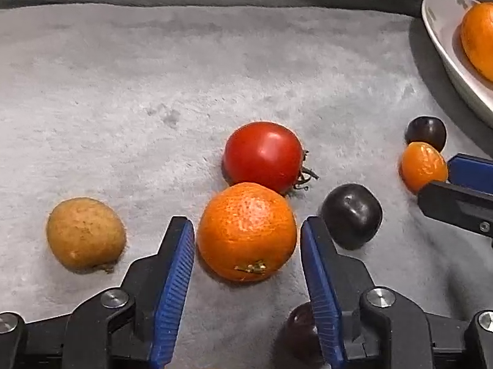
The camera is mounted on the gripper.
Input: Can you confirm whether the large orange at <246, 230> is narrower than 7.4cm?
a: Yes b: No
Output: a
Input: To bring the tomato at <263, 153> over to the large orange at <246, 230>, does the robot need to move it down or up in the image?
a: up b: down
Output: b
